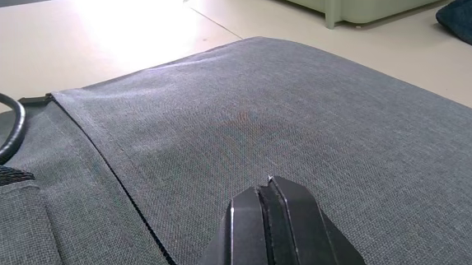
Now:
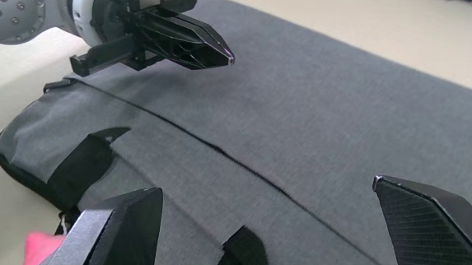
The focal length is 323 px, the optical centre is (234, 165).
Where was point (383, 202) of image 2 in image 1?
on the gripper
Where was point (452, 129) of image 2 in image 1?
out of view
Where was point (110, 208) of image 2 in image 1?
on the gripper
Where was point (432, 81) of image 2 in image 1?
out of view
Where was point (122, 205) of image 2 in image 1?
on the gripper
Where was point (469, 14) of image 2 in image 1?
out of view
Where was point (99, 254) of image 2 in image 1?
on the gripper
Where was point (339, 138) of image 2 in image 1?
out of view
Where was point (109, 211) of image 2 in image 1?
on the gripper
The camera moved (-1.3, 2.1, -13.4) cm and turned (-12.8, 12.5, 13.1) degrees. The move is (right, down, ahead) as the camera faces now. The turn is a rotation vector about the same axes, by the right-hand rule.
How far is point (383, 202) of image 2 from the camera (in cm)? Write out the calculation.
Same point in image 1: it moves with the camera, so can't triangulate
Estimated depth ≈ 9.9 cm
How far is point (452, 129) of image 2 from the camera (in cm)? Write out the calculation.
Same point in image 1: out of view, so can't triangulate
Estimated depth ≈ 25.8 cm
